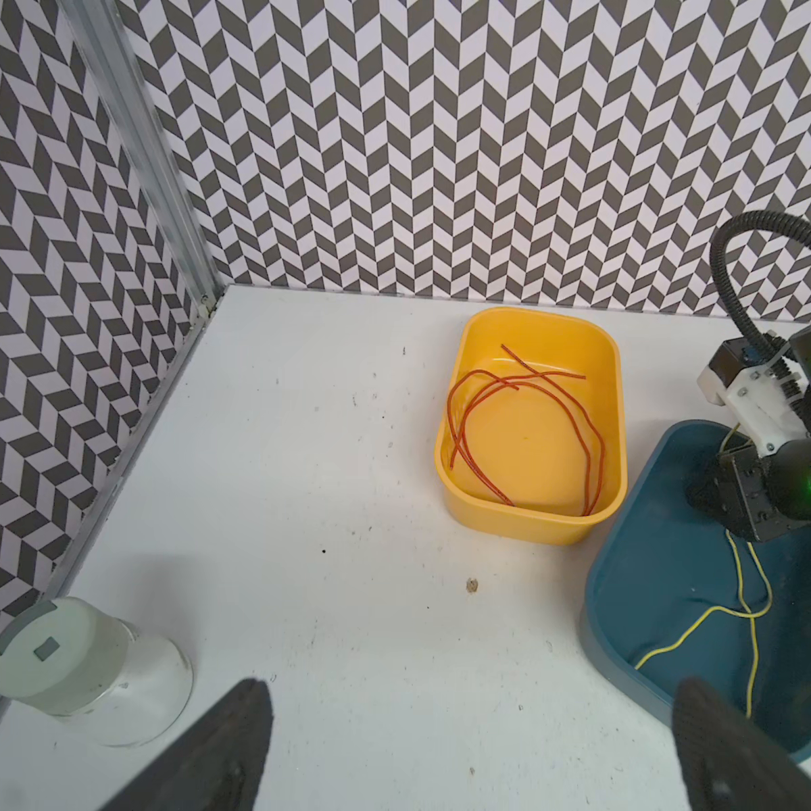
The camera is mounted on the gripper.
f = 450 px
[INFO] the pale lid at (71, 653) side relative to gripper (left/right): left
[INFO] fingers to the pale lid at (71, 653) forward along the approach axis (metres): 0.12
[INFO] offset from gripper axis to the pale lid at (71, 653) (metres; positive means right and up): (-0.21, -0.12)
